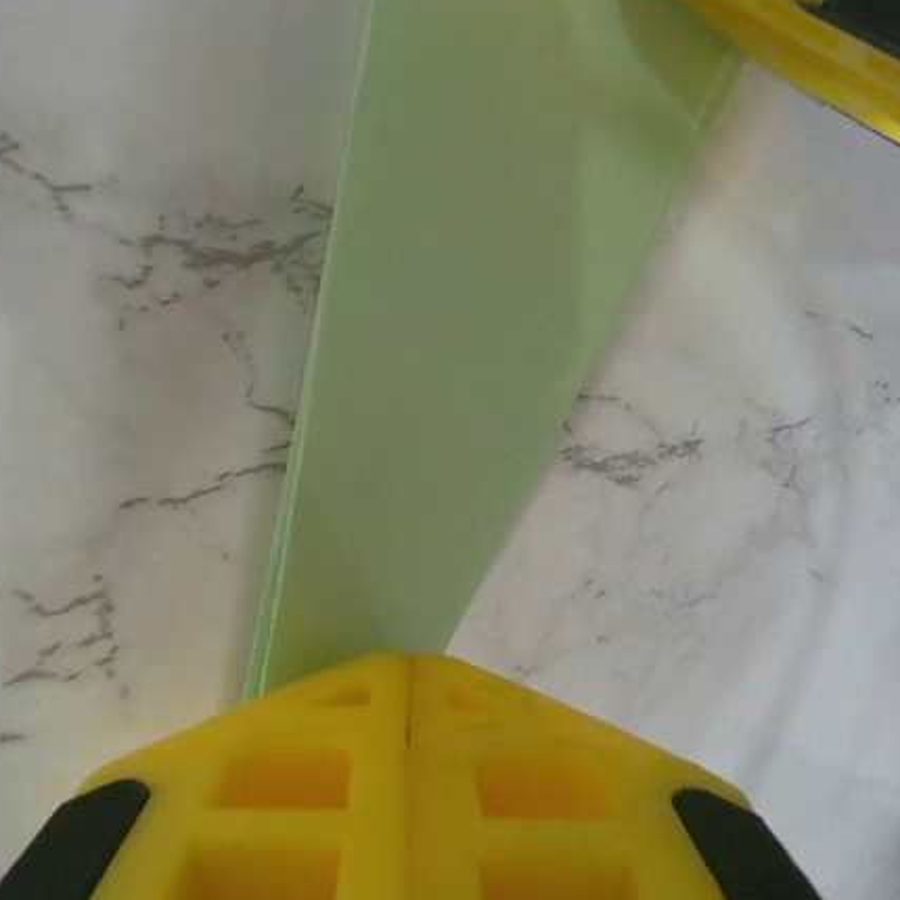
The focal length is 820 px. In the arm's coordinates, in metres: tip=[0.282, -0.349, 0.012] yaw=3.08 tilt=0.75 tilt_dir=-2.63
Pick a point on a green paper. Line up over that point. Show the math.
Green paper: pixel (541, 93)
Spot straight below the gripper: (401, 695)
Gap right in the image: about 0.019 m
Gap up in the image: about 0.070 m
Image right, in the arm's axes = (cos(yaw), sin(yaw)) = (cos(3.08), sin(3.08)) = (-0.998, 0.062)
Image up, in the arm's axes = (-sin(yaw), cos(yaw)) = (-0.062, -0.998)
Move = gap right * image right + gap up * image up = 0.019 * (-0.998, 0.062) + 0.070 * (-0.062, -0.998) = (-0.023, -0.069) m
Goal = tip + move = (0.282, -0.349) + (-0.023, -0.069) = (0.259, -0.418) m
Distance to move = sqrt((-0.023)^2 + (-0.069)^2) = 0.073 m
Already lined up (within 0.02 m)? 0.073 >= 0.02, so no
